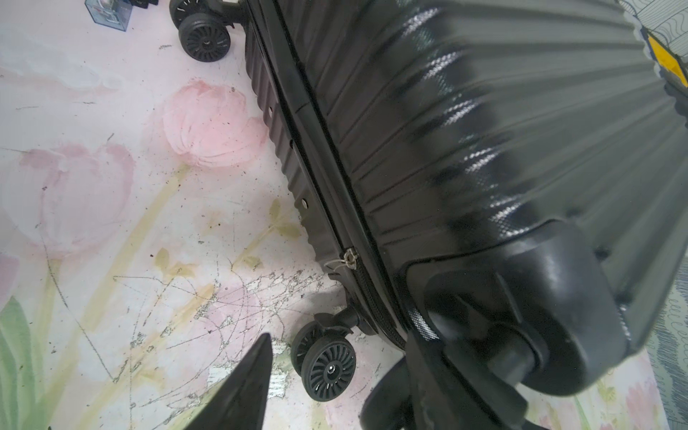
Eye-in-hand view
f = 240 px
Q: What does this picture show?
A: A black ridged suitcase with wheels lies on a scuffed, flower-patterned surface, with dark gripper fingers at the bottom edge.
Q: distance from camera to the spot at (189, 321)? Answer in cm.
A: 21.9 centimetres
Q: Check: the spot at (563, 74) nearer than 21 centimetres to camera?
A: yes
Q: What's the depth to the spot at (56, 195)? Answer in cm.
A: 20.9 centimetres
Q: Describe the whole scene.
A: A shiny black suitcase with ridged sides lies on a pale surface printed with pink flowers and green leaves. The surface has many dark scratches and scuff marks, and a small clear bluish object sits near the top left. Dark gripper fingers reach in from the bottom edge.
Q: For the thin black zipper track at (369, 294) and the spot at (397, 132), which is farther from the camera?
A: the thin black zipper track at (369, 294)
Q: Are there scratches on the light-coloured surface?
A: Yes, many dark ones.
